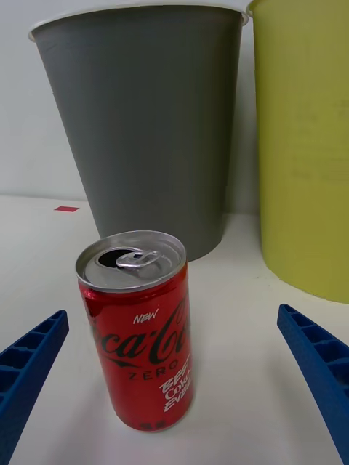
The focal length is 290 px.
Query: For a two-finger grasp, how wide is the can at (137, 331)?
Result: 0.05 m
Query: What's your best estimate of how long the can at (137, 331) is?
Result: 0.11 m
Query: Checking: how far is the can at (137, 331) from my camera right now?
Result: 0.12 m
